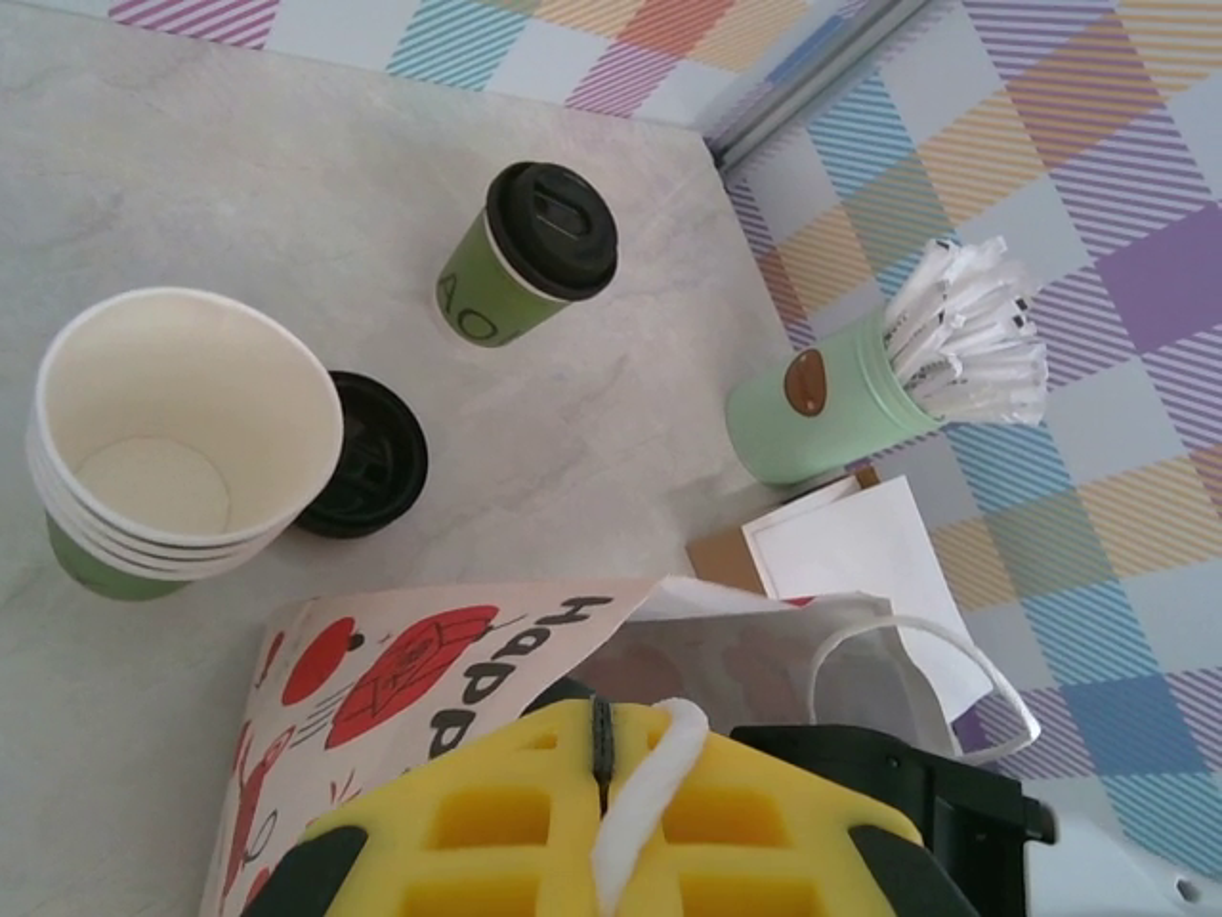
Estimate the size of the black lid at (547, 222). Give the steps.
Real span ≈ 8.7 cm
Opposite edges: (499, 174), (608, 284)
Span in pixels = sqrt((608 - 499)^2 + (284 - 174)^2) = 155 px
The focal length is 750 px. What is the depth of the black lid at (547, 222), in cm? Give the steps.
Distance from the camera = focal length * real span / span in pixels = 750 * 8.7 / 155 = 42.1 cm
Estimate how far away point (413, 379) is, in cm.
47.7
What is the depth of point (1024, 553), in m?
0.711
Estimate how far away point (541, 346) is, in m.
0.553
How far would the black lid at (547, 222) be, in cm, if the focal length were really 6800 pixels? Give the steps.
Distance from the camera = focal length * real span / span in pixels = 6800 * 8.7 / 155 = 381.7 cm
